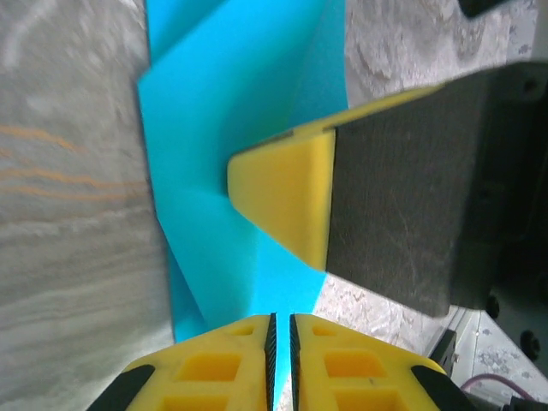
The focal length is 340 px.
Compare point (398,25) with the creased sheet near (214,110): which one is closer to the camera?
creased sheet near (214,110)
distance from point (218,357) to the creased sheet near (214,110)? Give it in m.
0.066
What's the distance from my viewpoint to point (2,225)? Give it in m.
0.066
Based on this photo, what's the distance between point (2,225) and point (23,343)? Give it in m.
0.026
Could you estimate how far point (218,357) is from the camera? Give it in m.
0.070
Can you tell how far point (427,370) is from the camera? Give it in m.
0.061
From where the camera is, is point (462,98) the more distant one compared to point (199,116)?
No.
